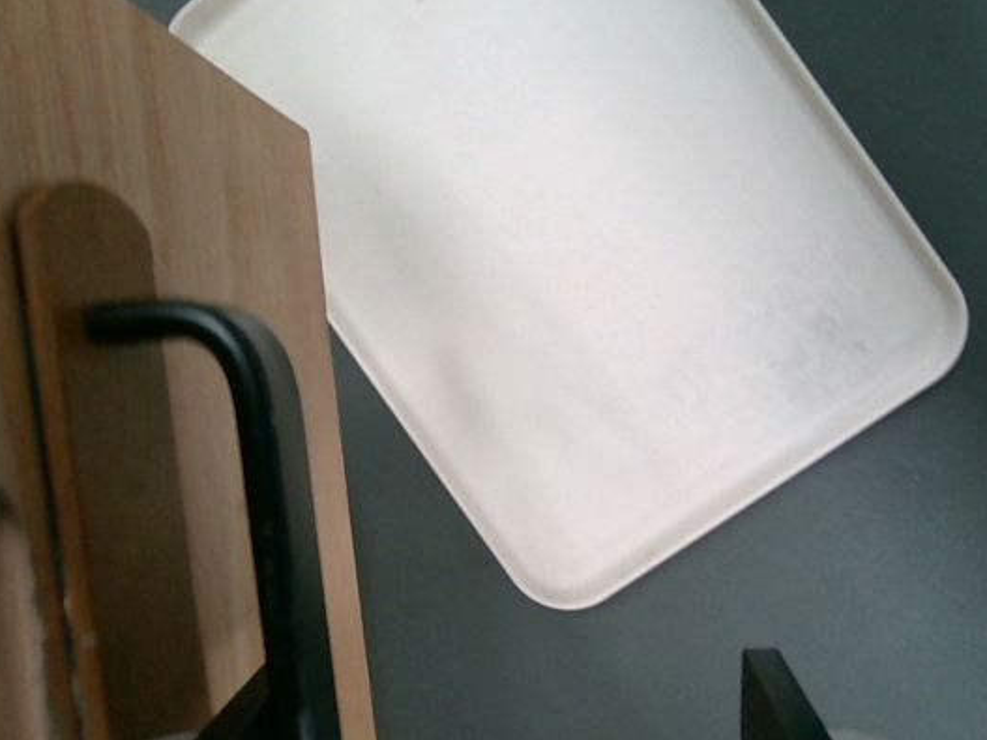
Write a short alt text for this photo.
A wooden panel with a black handle beside a white tray on a dark surface.
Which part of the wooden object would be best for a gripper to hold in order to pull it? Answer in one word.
Handle
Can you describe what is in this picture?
A close view from above shows a light wooden panel with a curved black handle on the left, and an empty white tray with rounded corners lying on a dark grey surface.
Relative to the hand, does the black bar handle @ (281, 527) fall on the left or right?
left
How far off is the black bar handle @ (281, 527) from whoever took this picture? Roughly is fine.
around 12 centimeters
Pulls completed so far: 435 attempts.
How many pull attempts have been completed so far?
435 attempts
